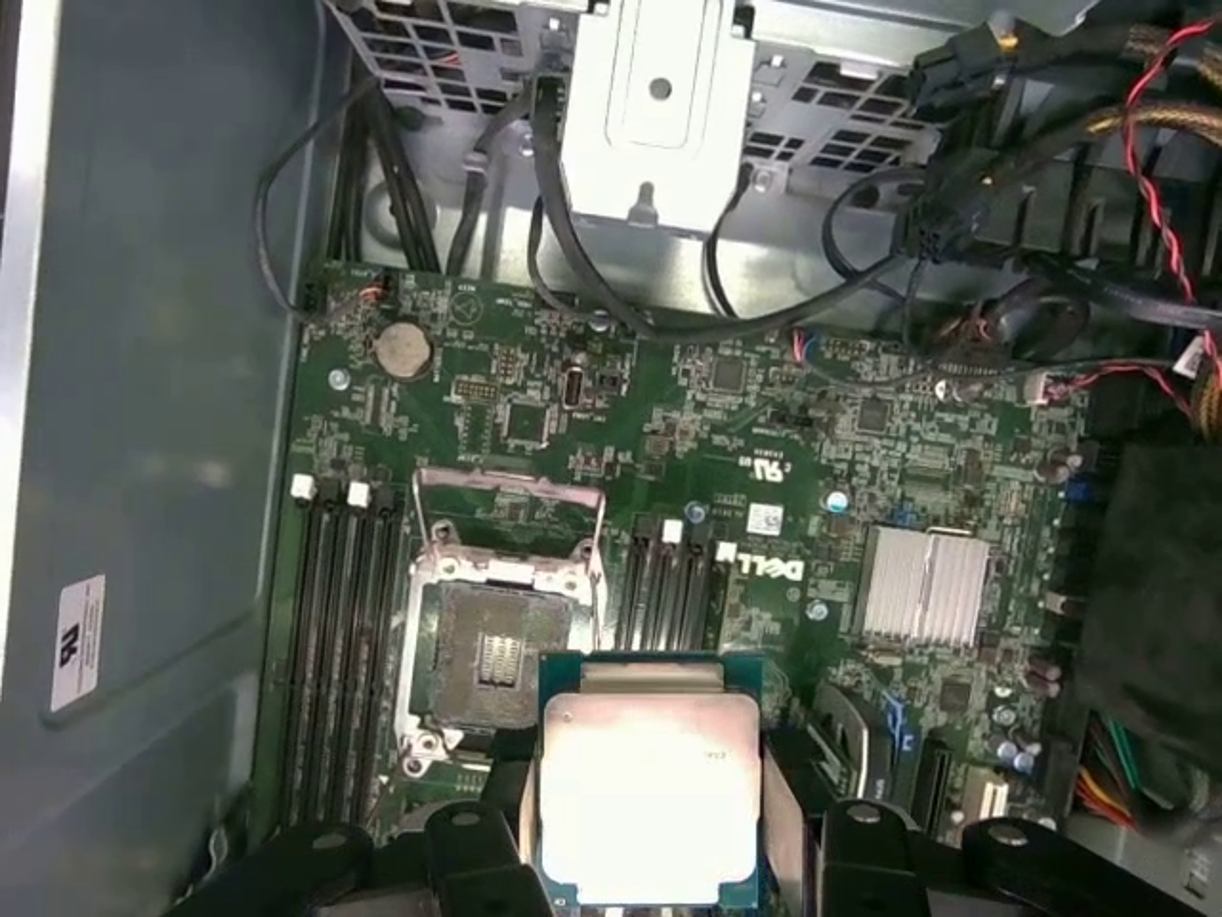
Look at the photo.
Input: Counting the open cpu socket and the silver heatsink, how many lie further right in the image than the silver heatsink: one or none?
Output: none
Input: In the camera image, which way should you not move to go from the silver heatsink toward the open cpu socket, left or right?
Output: right
